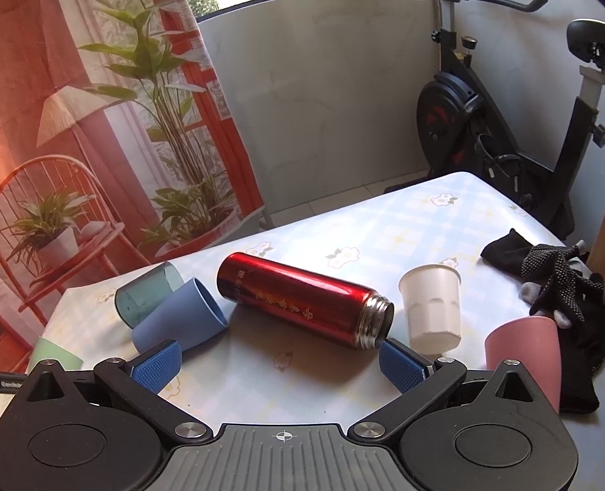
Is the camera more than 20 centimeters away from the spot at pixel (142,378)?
No.
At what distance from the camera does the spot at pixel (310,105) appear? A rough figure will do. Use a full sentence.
Looking through the camera, the spot at pixel (310,105) is about 127 centimeters away.
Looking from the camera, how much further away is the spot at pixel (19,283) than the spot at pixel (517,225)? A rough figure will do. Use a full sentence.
From the camera, the spot at pixel (19,283) is more distant than the spot at pixel (517,225) by 26 centimeters.
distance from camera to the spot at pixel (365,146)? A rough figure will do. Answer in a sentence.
The camera's distance to the spot at pixel (365,146) comes out to 141 centimeters.
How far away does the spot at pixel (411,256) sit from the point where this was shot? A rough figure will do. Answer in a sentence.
The camera's distance to the spot at pixel (411,256) comes out to 38 centimeters.
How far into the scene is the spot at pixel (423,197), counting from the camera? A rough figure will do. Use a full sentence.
The distance between the lens and the spot at pixel (423,197) is 48 centimeters.
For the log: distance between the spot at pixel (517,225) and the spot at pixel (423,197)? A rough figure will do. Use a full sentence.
The spot at pixel (423,197) lies at a distance from the spot at pixel (517,225) of about 17 centimeters.
